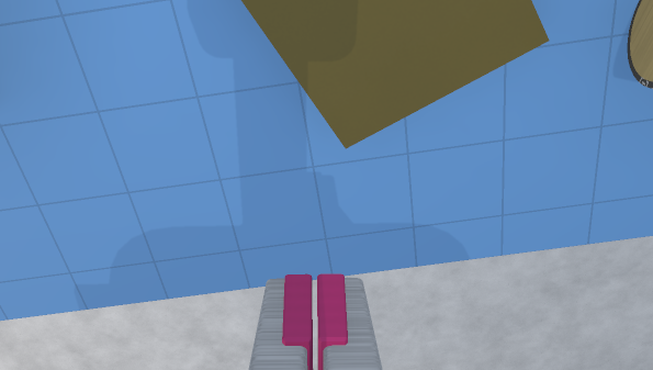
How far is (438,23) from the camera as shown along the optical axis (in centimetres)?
16.6

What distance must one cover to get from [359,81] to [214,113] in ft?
0.143

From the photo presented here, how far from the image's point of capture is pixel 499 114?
0.634ft

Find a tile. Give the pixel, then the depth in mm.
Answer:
(384,4), 162 mm

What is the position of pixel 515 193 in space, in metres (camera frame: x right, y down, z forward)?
(0.059, 0.003, 0.210)

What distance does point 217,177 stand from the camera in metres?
0.201

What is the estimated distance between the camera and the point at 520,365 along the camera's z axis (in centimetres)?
153.2

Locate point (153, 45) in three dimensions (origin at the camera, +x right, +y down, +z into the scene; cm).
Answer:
(-4.6, -3.7, 17.5)

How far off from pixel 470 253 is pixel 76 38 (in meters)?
0.139

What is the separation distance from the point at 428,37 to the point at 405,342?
4.475 ft

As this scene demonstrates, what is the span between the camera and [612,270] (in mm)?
1374

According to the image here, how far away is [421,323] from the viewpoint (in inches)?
56.59

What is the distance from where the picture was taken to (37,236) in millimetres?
211

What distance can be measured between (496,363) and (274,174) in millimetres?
1444

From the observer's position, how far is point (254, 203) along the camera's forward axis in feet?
0.681
